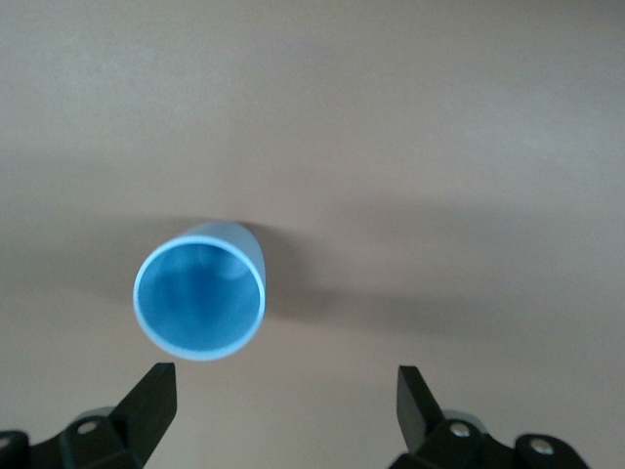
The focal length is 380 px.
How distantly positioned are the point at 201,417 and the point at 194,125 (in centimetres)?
27.2

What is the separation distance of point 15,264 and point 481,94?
0.416 metres

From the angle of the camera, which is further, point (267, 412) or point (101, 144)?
point (267, 412)

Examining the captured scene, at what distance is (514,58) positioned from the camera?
294 mm

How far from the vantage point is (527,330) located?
0.350m

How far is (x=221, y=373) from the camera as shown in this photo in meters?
0.353

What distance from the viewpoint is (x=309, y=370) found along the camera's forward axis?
355mm

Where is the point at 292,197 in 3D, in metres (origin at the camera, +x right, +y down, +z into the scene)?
(-0.019, -0.032, 0.316)

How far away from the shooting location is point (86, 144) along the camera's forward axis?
0.301 m

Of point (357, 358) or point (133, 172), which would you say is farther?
point (357, 358)

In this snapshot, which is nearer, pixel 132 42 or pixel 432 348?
pixel 132 42

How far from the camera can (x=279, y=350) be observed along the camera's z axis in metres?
0.349

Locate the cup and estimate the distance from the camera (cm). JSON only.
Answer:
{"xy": [200, 291], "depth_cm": 30.1}

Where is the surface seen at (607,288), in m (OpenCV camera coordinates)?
(0.268, 0.048, 0.342)

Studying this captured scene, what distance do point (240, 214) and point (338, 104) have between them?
0.120 metres

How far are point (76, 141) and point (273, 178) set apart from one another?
0.160m

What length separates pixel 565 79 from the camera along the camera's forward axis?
0.299 meters

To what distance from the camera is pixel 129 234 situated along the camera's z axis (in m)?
0.320
